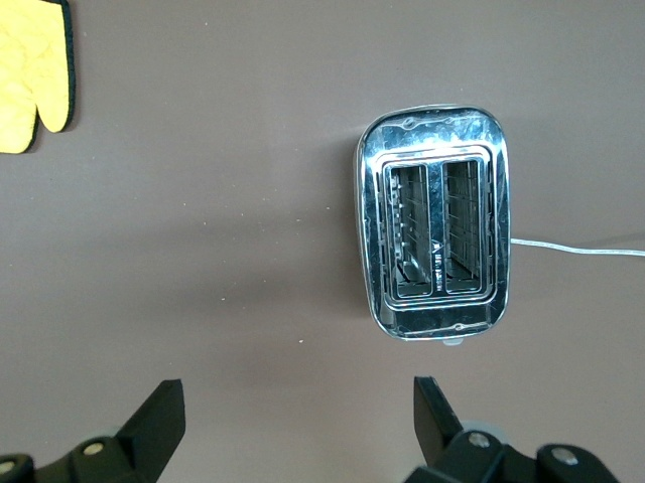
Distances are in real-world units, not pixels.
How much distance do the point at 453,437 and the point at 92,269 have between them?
644mm

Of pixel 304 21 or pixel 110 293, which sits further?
pixel 110 293

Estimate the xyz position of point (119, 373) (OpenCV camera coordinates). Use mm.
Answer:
(-342, 218, 643)

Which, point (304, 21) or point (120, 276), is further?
point (120, 276)

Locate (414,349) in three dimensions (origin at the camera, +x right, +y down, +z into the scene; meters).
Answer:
(0.144, 0.171, 0.623)

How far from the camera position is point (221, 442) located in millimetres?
662

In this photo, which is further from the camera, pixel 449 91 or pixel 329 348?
pixel 329 348

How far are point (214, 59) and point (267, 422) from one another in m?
0.576

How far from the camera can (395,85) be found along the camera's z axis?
0.552 m

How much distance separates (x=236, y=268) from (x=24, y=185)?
34.7 cm

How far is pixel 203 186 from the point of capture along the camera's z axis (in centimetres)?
58.5

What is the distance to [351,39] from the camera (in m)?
0.543

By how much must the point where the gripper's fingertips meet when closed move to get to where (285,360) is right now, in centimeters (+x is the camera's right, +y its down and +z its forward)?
(-5.3, 13.1, 46.8)

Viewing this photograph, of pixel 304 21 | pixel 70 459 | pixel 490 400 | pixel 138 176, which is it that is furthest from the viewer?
pixel 490 400

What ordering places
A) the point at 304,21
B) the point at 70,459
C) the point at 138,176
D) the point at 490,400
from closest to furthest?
the point at 70,459 → the point at 304,21 → the point at 138,176 → the point at 490,400

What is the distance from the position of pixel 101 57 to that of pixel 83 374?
0.502 m

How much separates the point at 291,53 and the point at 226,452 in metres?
0.651

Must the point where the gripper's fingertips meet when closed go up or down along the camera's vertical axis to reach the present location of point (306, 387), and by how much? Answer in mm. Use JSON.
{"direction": "down", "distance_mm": 179}

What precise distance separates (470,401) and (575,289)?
0.802 feet

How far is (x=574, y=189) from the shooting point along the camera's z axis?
56.9 centimetres

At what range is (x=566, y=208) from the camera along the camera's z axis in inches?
22.63

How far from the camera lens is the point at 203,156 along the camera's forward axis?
0.577 meters

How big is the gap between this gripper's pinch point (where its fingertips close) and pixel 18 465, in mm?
94

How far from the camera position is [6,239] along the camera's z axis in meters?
0.607

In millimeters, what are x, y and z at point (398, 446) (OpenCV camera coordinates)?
(124, 344, 655)

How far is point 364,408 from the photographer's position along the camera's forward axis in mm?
643

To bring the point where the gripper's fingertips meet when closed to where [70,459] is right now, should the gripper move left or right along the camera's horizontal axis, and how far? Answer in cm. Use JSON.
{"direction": "left", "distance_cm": 5.6}
